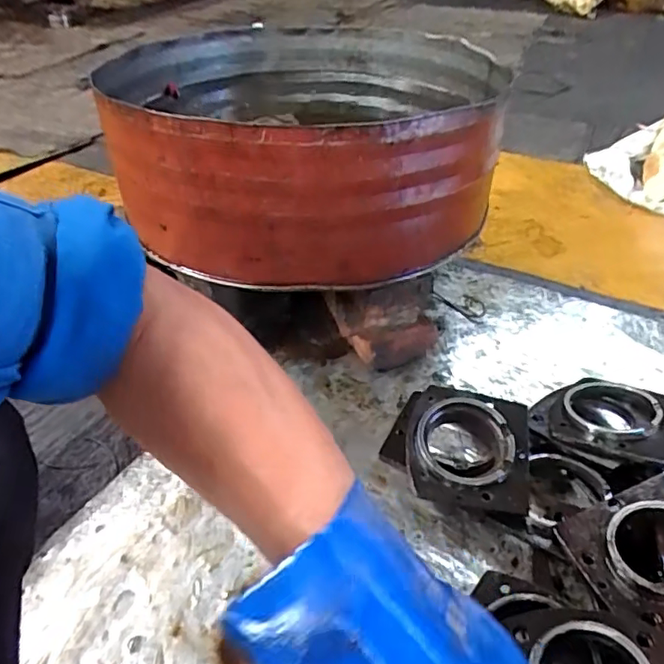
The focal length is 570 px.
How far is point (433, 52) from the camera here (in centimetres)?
83.9

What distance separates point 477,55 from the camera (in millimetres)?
818

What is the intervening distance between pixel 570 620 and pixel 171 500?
1.456 feet

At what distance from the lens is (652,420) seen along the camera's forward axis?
702 mm

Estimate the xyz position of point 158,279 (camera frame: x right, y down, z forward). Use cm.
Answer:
(-9.7, -3.0, 31.7)

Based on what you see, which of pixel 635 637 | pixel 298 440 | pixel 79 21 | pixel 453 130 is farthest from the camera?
pixel 79 21

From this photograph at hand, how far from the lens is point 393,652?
199 mm

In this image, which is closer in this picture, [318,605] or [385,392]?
[318,605]

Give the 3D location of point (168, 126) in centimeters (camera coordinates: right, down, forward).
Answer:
(-16.3, -20.5, 56.4)

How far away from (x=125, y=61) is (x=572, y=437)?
2.516 feet

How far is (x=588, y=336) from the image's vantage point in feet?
2.970

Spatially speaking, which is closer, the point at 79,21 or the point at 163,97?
the point at 163,97

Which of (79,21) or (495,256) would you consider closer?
(495,256)

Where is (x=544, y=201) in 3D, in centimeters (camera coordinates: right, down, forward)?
(46.8, -28.8, 124.8)

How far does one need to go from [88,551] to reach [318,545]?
0.531 meters

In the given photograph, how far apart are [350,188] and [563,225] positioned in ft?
2.511

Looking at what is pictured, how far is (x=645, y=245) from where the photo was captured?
1.151m

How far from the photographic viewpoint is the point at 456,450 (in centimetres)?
74.3

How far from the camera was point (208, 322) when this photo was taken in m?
0.300

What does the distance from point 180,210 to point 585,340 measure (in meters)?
0.645

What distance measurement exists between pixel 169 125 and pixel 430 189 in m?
0.290

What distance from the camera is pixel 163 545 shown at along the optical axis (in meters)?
0.634

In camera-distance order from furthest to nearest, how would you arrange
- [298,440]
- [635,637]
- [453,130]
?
[453,130] → [635,637] → [298,440]
